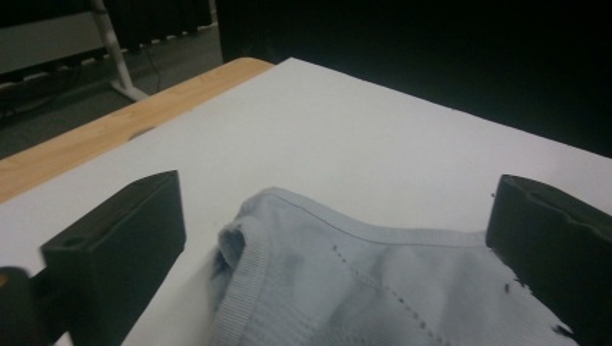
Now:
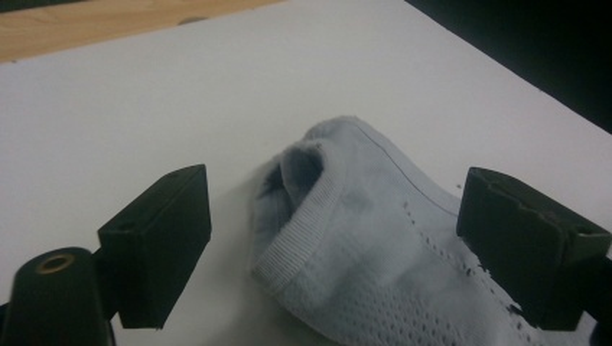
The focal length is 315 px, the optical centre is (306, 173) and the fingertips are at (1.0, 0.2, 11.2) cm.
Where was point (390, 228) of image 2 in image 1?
[322, 272]
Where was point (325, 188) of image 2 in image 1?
[250, 260]
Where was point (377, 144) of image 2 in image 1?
[295, 205]
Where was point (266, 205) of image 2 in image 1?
[221, 282]
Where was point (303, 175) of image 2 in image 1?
[235, 252]
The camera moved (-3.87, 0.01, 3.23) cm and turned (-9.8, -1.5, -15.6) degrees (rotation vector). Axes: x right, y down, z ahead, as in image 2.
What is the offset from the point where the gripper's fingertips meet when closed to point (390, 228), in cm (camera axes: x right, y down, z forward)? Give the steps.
In image 1: (322, 272)
Lens distortion: small
Corrected for the turn = (322, 272) rotated by (9.8, 1.5, 15.6) degrees = (310, 218)
Parallax in x = 310 - 390 = -80 px
Pixels from centre = 310 - 306 = 4 px
Depth = (focal length × move right - pixels from centre × move ahead) / parallax = (315 × (-3.87) - 4 × 3.23) / (-80) = (-1219.05 - 12.92) / (-80) = -1231.97 / (-80) = 15.4 cm
Right of the camera = (x - centre x) × depth / focal length = (390 - 306) × 15.4 / 315 = 4.1 cm
Down from the camera = (y - centre y) × depth / focal length = (228 - 173) × 15.4 / 315 = 2.7 cm
Offset = (right, down, depth) - fingertips = (4.1, 2.7, 15.4) - (1.0, 0.2, 11.2) = (3.1, 2.5, 4.2) cm
Between the fingers? no
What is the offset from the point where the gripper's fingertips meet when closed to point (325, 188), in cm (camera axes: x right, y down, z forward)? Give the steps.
In image 1: (250, 260)
Lens distortion: small
Corrected for the turn = (250, 260) rotated by (9.8, 1.5, 15.6) degrees = (246, 188)
Parallax in x = 246 - 325 = -79 px
Pixels from centre = 246 - 306 = -60 px
Depth = (focal length × move right - pixels from centre × move ahead) / parallax = (315 × (-3.87) - (-60) × 3.23) / (-79) = (-1219.05 - (-193.8)) / (-79) = -1025.25 / (-79) = 13.0 cm
Right of the camera = (x - centre x) × depth / focal length = (325 - 306) × 13.0 / 315 = 0.8 cm
Down from the camera = (y - centre y) × depth / focal length = (188 - 173) × 13.0 / 315 = 0.6 cm
Offset = (right, down, depth) - fingertips = (0.8, 0.6, 13.0) - (1.0, 0.2, 11.2) = (-0.2, 0.4, 1.8) cm
Between the fingers? no
